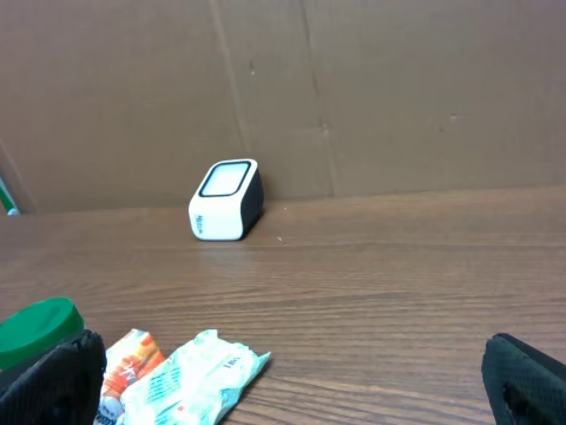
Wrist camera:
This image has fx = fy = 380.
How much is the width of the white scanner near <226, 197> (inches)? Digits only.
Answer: 4.5
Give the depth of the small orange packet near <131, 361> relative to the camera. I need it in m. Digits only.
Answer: 0.310
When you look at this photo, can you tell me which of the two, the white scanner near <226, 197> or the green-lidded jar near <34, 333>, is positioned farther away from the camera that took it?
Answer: white scanner
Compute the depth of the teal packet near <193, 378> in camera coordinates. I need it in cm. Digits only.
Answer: 31.0
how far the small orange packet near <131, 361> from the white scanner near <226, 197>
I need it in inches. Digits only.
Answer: 11.8
